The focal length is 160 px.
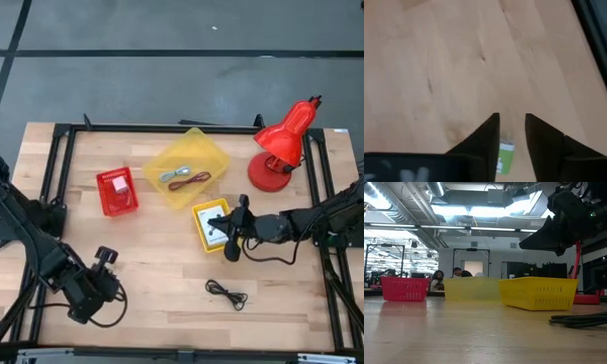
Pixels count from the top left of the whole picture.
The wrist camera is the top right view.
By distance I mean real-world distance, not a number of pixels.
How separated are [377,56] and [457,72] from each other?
0.125 metres

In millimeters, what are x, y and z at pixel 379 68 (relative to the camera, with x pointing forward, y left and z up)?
(252, 159, 34)

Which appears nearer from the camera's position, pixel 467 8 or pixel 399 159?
pixel 399 159

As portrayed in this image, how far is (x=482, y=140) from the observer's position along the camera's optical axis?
6.7cm

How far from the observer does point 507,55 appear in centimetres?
23.4

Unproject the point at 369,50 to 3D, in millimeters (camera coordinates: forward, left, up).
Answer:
(256, 177, 62)

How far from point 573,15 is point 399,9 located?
0.258 metres

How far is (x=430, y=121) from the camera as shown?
239mm

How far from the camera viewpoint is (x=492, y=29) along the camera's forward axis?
0.239 m

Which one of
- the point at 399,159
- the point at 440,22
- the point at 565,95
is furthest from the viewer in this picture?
the point at 440,22

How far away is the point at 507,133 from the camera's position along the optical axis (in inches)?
8.95

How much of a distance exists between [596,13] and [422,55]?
25.8 cm

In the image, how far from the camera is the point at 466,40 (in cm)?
24.1

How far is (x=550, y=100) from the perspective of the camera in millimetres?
225

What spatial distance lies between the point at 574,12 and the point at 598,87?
0.370ft

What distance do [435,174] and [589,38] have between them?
0.264 meters

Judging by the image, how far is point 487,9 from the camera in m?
0.241

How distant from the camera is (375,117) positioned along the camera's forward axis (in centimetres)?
24.8

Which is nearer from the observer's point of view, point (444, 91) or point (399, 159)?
point (399, 159)

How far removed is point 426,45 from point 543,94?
7.24 inches

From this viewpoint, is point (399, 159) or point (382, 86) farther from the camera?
point (382, 86)

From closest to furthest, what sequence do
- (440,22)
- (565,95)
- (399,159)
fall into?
(399,159) < (565,95) < (440,22)

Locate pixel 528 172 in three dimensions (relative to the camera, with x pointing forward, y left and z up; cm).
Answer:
(22.2, -5.9, -11.2)
